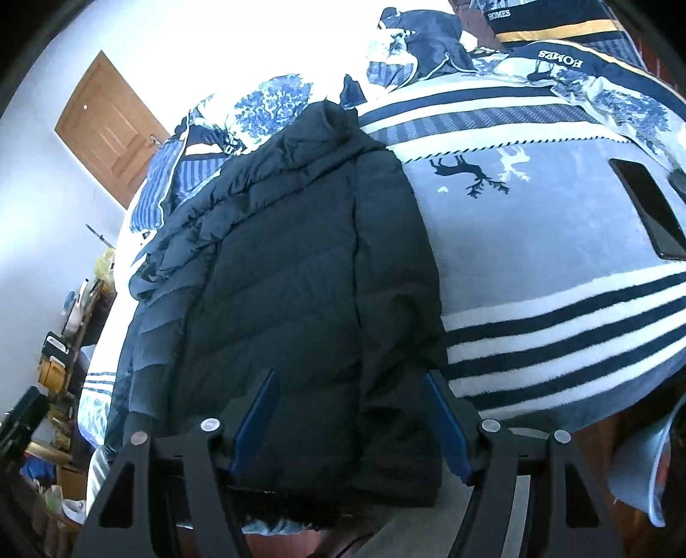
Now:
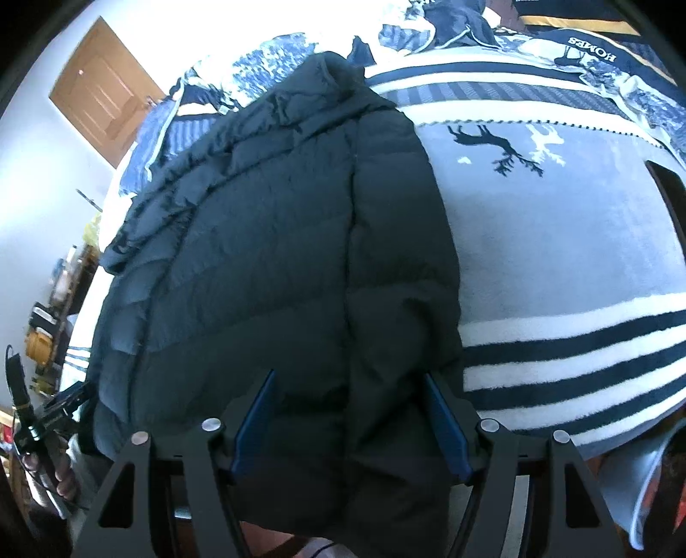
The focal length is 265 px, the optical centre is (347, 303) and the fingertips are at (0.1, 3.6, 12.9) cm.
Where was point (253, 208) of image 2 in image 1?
[274, 239]
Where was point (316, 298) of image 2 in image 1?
[331, 304]
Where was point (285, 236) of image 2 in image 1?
[304, 260]
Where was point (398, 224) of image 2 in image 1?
[391, 246]
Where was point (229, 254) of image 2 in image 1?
[257, 277]
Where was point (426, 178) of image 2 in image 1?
[411, 208]
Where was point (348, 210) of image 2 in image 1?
[352, 238]
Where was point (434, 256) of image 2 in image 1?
[420, 268]
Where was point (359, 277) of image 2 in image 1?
[365, 286]
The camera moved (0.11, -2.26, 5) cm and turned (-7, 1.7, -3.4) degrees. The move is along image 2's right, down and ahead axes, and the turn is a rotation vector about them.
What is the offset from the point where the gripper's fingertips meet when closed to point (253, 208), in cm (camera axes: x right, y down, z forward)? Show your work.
Match in image 1: (274, 239)
Lens distortion: too large to triangulate
Depth: about 21.9 cm
Right of the camera: about -8.6 cm
Down from the camera: about -8.7 cm
From the fingertips = (right, down, depth) - fingertips = (-8.6, -8.7, 21.9) - (0.1, 3.6, 12.9) = (-8.7, -12.3, 9.0) cm
Between the fingers? no
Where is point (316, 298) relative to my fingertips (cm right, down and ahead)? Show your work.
Match in image 1: (331, 304)
Lens distortion: small
Without the rotation = (331, 304) rotated by (7, -1.7, 3.4) degrees = (324, 270)
Parallax in y = 270 - 298 = -28 px
Pixels from centre = 270 - 303 = -33 px
Depth = (focal length * move down - pixels from centre * move ahead) / parallax = (265 * (-2.26) - (-33) * 5) / (-28) = (-598.9 - (-165)) / (-28) = -433.9 / (-28) = 15.5 cm
Right of the camera = (x - centre x) * depth / focal length = (316 - 347) * 15.5 / 265 = -1.8 cm
Down from the camera = (y - centre y) * depth / focal length = (298 - 303) * 15.5 / 265 = -0.3 cm
From the fingertips = (right, down, depth) - fingertips = (-1.8, -0.3, 15.5) - (0.1, 3.6, 12.9) = (-1.9, -3.9, 2.6) cm
Between the fingers? no
